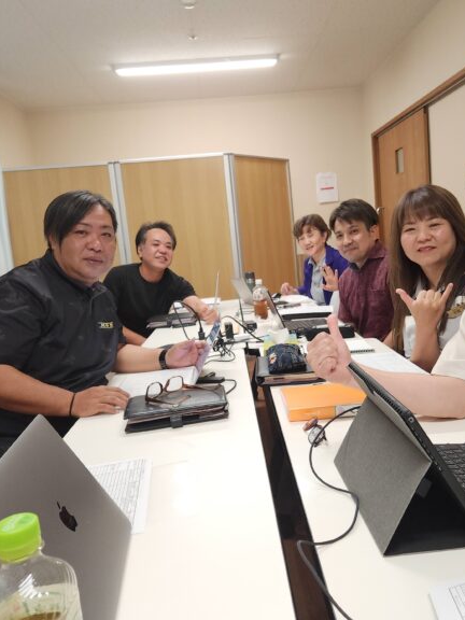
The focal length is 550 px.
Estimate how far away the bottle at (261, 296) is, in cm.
293.9
